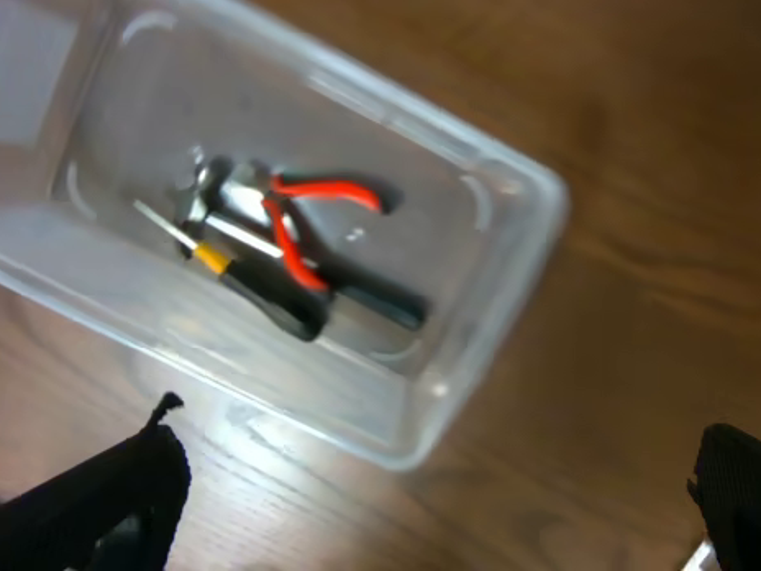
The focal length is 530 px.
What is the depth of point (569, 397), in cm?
39.9
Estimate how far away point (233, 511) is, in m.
0.413
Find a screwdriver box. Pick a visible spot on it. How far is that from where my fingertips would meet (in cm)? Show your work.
Where the fingertips would meet: pixel (435, 469), depth ~ 9.5 cm
Screwdriver box: pixel (92, 77), depth ~ 36.3 cm
Forward = object depth - fingertip depth = 36.3 - 9.5 = 26.8 cm
Right of the fingertips ~ -23.6 cm
Down from the fingertips ~ -16.9 cm
Distance = sqrt(forward**2 + right**2 + down**2) = sqrt(26.8**2 + (-23.6)**2 + (-16.9)**2) = 39.5 cm
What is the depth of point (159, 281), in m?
0.385
